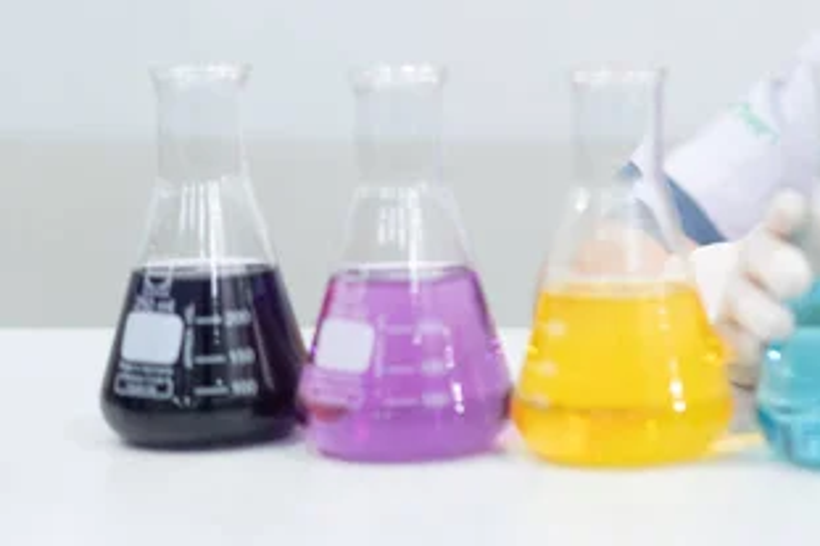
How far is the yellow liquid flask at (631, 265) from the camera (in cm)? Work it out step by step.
Endpoints: (621, 68), (621, 466)
Physical size ~ 14.4 cm
Size in pixels = 466 - 68 = 398 px
Focal length ~ 3750 px
Distance = focal length * physical size / size in pixels = 3750 * 14.4 / 398 = 135.7 cm
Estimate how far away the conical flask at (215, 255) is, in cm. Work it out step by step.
Endpoints: (203, 65), (201, 447)
Physical size ~ 14.2 cm
Size in pixels = sqrt((203 - 201)**2 + (447 - 65)**2) = 382 px
Distance = focal length * physical size / size in pixels = 3750 * 14.2 / 382 = 139.4 cm
